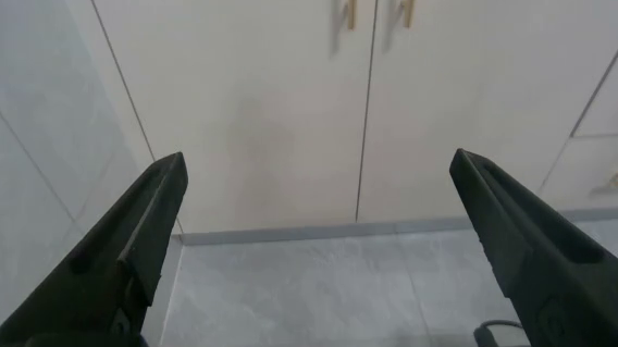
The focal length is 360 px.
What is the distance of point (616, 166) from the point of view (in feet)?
2.64

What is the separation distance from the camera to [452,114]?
2.177 ft

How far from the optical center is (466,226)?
0.92m

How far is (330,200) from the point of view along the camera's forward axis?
0.77 metres

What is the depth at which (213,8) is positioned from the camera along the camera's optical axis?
49.9 cm

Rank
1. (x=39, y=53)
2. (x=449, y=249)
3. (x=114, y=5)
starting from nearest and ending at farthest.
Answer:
1. (x=39, y=53)
2. (x=114, y=5)
3. (x=449, y=249)

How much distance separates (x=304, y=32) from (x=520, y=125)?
18.39 inches

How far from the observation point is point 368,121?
652mm

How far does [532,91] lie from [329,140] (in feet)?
1.24

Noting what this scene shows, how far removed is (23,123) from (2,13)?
0.382ft

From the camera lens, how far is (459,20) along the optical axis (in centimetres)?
55.1

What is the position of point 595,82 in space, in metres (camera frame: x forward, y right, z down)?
(0.651, 0.520, -0.165)

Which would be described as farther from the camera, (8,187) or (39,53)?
(39,53)

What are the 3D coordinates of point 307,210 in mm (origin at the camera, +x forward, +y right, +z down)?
(783, -1, 82)

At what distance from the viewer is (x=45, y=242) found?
16.05 inches

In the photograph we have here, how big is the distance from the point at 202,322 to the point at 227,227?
21.0cm

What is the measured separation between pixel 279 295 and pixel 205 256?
0.716 feet

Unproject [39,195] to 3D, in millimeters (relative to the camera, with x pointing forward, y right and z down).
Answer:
(402, -318, 26)

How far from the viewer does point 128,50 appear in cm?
52.1

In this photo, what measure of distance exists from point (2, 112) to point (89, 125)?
15.6 cm

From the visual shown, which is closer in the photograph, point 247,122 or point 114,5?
point 114,5

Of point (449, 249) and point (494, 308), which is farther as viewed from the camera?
point (449, 249)

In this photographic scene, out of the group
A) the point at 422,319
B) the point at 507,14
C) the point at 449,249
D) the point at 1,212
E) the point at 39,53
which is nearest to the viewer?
the point at 1,212
